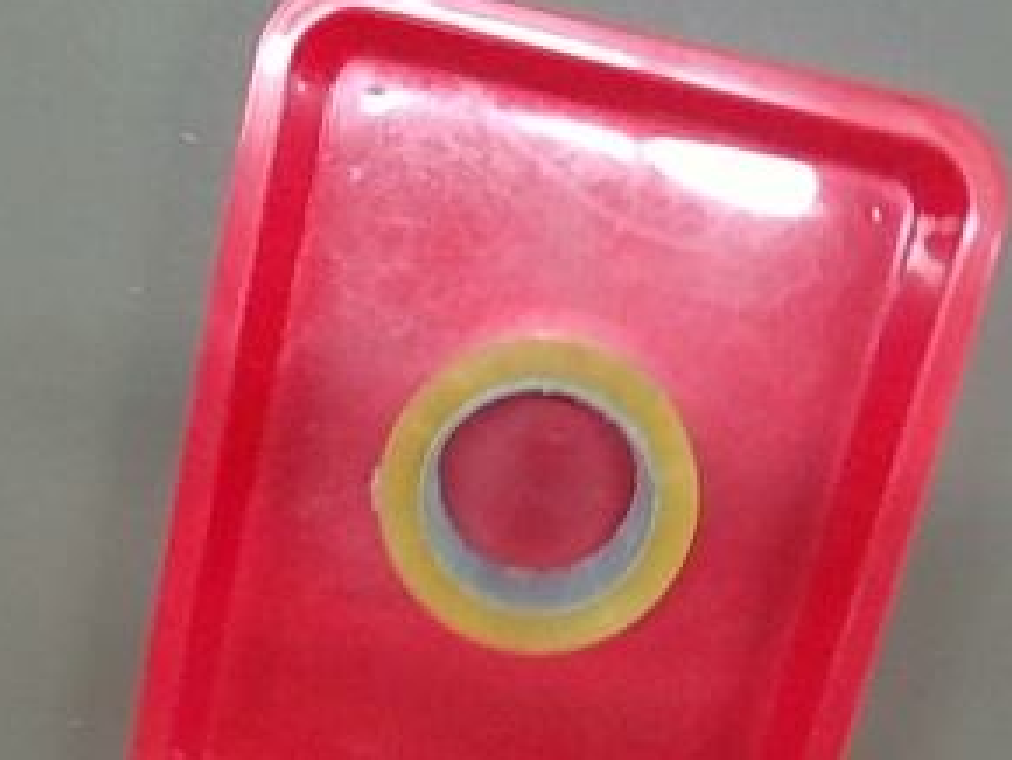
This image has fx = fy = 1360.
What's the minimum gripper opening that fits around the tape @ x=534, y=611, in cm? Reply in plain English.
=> Measured across, the tape @ x=534, y=611 comes to 11.3cm.
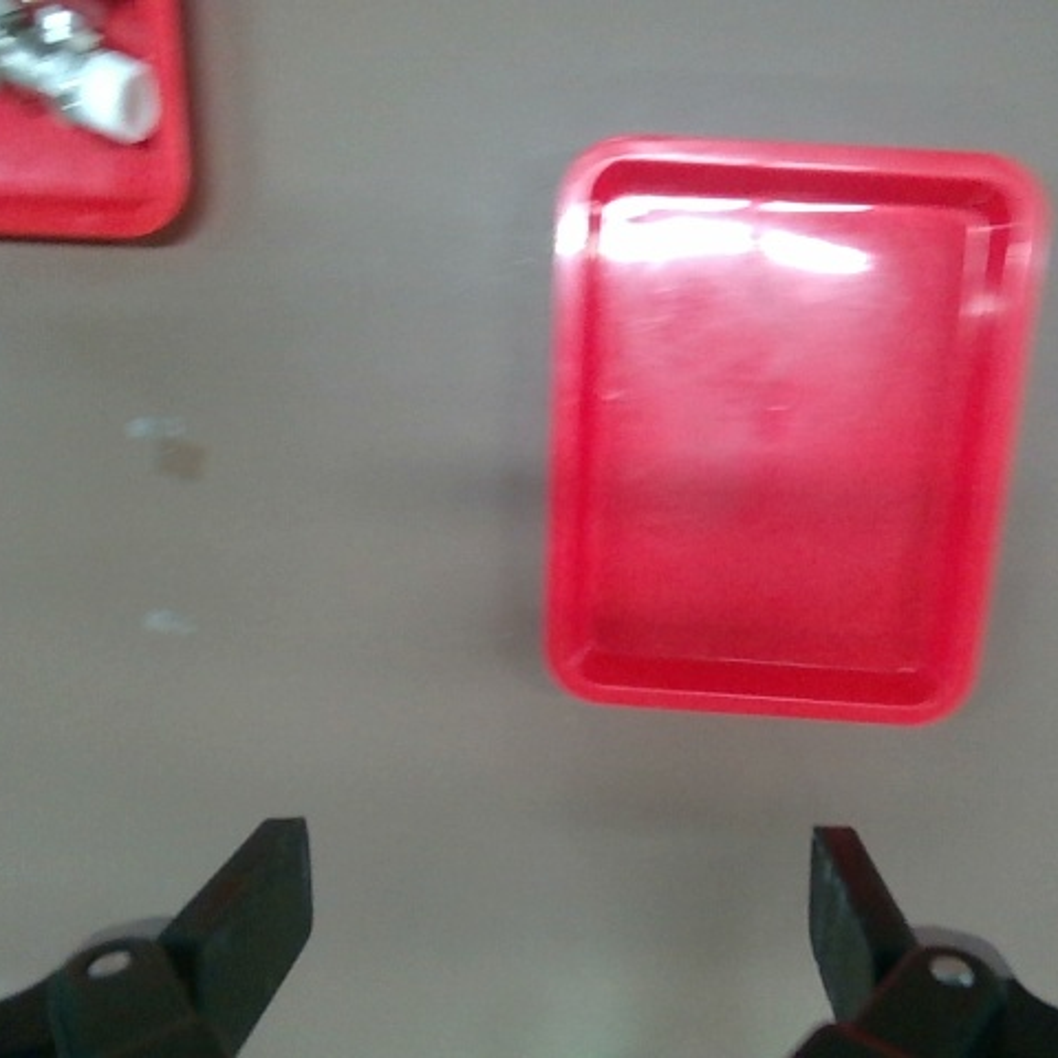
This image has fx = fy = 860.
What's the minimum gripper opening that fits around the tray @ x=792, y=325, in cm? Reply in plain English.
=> Measured across, the tray @ x=792, y=325 comes to 26.7cm.
